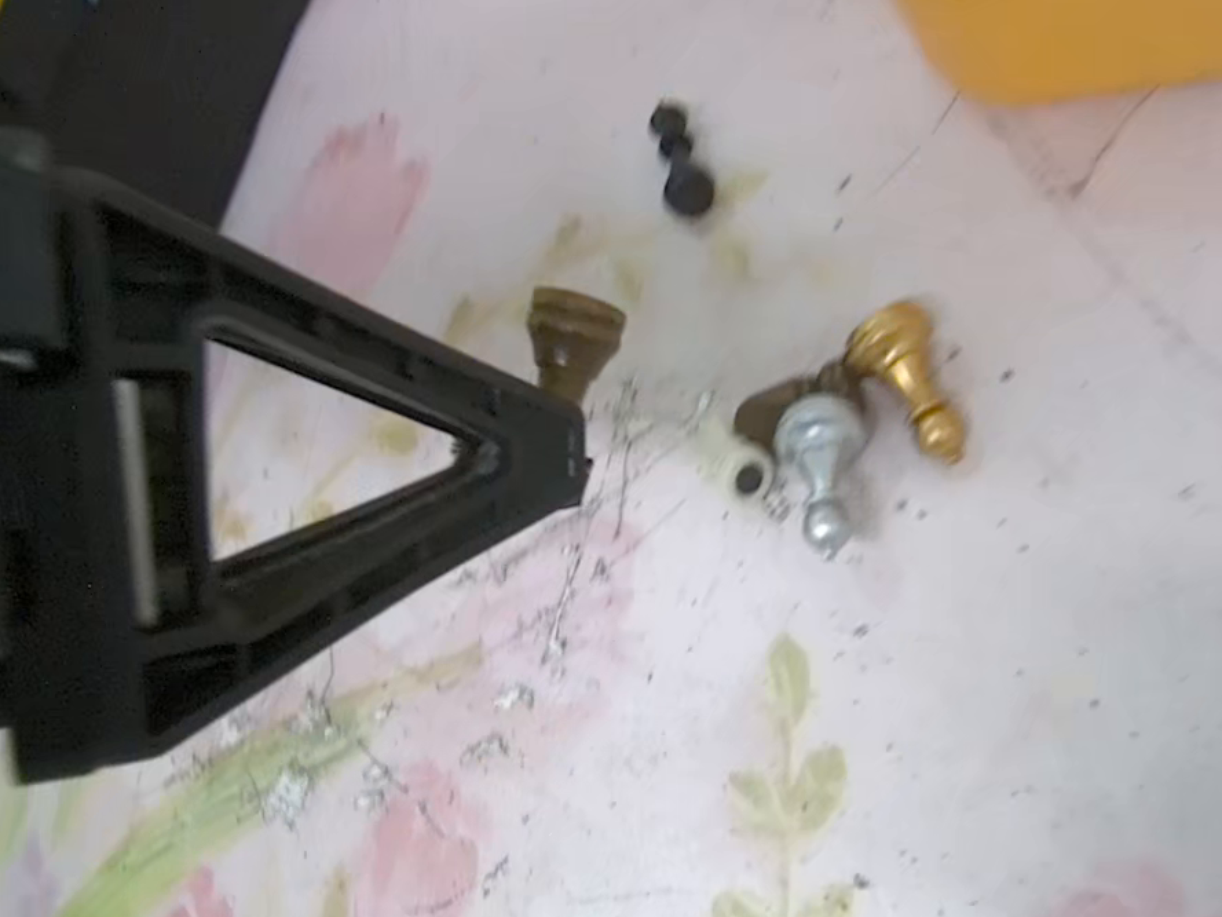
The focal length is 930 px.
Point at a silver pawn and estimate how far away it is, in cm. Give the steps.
Position in the image: (824, 428)
Opposite edges: (805, 540), (827, 393)
Span in the image = sqrt((827 - 805)^2 + (540 - 393)^2) = 149 px
Real span ≈ 3.9 cm
Distance from the camera = focal length * real span / span in the image = 930 * 3.9 / 149 = 24.3 cm
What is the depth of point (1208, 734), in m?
0.203
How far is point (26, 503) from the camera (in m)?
0.102
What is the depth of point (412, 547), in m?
0.142
